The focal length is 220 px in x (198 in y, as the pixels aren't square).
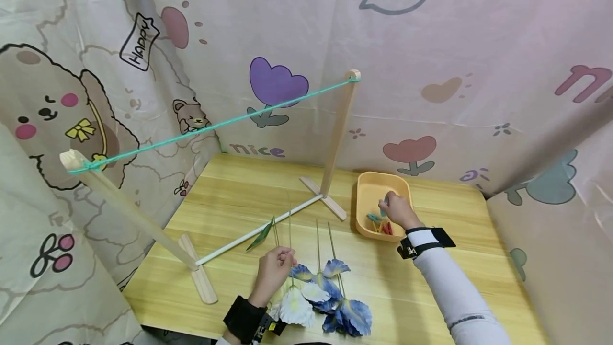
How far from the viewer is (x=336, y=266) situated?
0.521m

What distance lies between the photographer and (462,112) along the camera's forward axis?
541 millimetres

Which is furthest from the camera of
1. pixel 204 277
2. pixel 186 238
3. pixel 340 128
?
pixel 186 238

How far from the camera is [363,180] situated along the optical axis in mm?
721

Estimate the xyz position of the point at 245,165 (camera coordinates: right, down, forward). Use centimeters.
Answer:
(-22.0, -3.1, 82.9)

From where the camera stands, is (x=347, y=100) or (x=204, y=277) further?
(x=204, y=277)

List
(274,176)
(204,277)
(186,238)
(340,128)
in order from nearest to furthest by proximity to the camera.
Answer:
1. (340,128)
2. (204,277)
3. (186,238)
4. (274,176)

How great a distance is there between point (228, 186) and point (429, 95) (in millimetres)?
653

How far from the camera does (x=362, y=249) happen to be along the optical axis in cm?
62.5

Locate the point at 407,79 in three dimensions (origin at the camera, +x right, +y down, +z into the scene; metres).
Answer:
(0.224, -0.222, 0.470)

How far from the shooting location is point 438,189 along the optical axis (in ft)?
2.462

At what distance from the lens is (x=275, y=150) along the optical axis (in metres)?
0.782

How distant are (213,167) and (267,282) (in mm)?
549

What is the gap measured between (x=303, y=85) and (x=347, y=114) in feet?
0.499

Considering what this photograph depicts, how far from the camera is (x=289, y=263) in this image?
18.20 inches

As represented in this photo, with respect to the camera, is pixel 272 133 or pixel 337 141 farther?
pixel 272 133

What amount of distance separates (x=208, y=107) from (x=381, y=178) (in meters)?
0.578

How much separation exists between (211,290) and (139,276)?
0.190 m

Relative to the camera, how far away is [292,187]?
764 mm

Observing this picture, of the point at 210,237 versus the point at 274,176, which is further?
the point at 274,176

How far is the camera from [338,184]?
0.783 m

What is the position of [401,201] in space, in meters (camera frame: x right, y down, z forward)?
(0.244, 0.079, 0.545)

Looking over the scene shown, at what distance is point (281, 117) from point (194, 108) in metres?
0.258
